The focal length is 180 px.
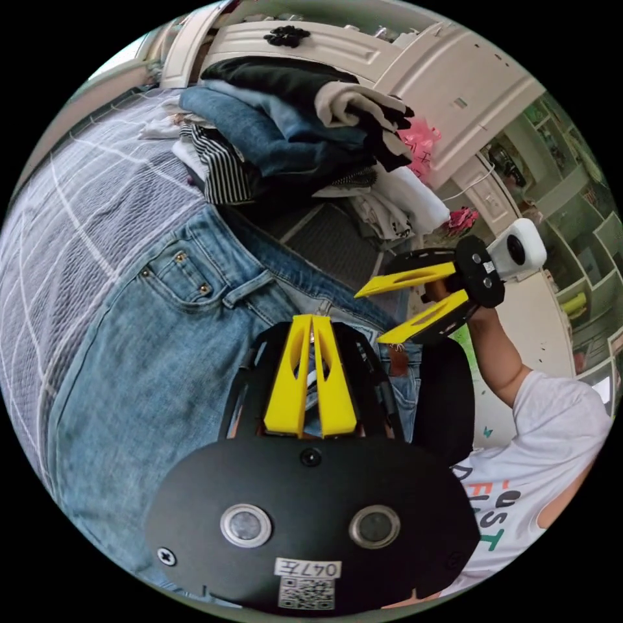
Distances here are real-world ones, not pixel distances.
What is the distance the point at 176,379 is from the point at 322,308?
8.13 inches

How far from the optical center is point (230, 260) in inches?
7.97

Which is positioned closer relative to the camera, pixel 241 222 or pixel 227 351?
pixel 227 351

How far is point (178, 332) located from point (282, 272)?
0.157m

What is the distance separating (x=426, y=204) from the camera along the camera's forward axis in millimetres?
352

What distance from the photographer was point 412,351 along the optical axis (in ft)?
1.002

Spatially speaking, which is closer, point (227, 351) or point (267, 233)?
point (227, 351)

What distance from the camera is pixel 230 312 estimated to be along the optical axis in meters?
0.193

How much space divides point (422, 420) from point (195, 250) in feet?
1.463

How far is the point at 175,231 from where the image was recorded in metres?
0.184

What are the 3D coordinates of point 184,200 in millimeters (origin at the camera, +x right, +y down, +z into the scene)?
(-214, -190, 220)

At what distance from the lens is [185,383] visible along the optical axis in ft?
0.516

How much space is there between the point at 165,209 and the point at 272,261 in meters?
0.207

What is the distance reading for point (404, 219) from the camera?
34.2 cm

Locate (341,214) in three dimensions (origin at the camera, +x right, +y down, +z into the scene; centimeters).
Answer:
(6.1, -22.5, 36.8)

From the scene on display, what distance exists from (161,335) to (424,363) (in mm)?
432

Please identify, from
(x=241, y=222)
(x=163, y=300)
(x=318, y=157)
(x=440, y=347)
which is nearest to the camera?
(x=318, y=157)

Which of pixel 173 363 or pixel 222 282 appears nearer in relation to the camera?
pixel 173 363

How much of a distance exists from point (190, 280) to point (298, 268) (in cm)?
14.9

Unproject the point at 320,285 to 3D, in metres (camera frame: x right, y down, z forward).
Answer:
(0.011, -0.045, 0.274)

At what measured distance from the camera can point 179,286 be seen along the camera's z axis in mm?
174

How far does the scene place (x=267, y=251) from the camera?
0.249 m

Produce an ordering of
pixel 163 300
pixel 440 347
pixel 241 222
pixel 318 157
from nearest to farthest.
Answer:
1. pixel 318 157
2. pixel 163 300
3. pixel 241 222
4. pixel 440 347
